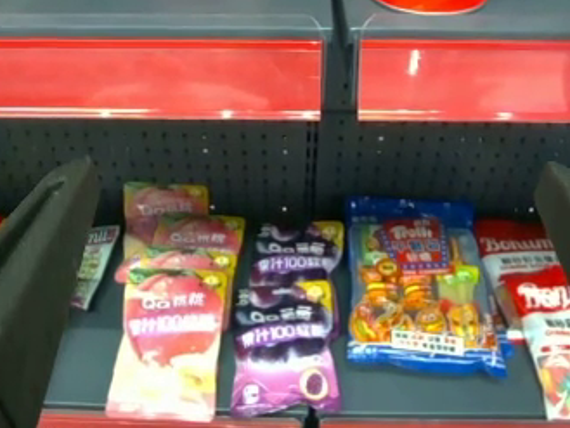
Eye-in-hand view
Question: If I'm looking through this camera, how far away is the surface at (272, 227) (cm)?
Answer: ~72.7cm.

Question: closest to cam between the surface at (11, 33) and the surface at (141, 163)?
Answer: The surface at (11, 33).

Question: How far from the camera would you say the surface at (336, 208) is (cm)?
Answer: ~75.4cm.

Question: Figure out the depth difference between the surface at (378, 376) and the closer surface at (326, 77)
[cm]
Answer: ~30.0cm.

